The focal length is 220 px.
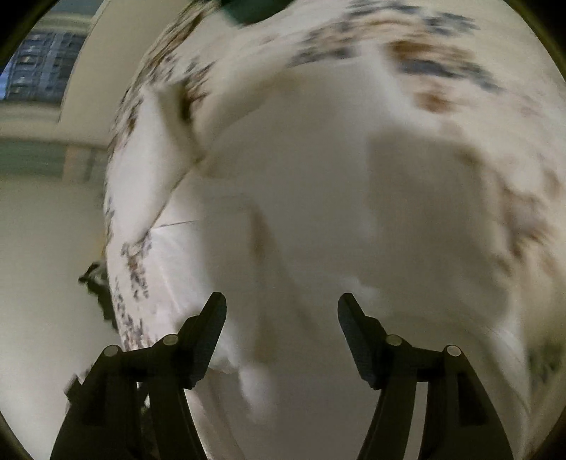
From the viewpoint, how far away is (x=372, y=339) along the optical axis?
0.244 feet

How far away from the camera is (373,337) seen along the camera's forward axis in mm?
75

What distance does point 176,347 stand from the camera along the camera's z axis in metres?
0.069

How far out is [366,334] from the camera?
78 mm

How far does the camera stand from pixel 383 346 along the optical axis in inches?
2.73
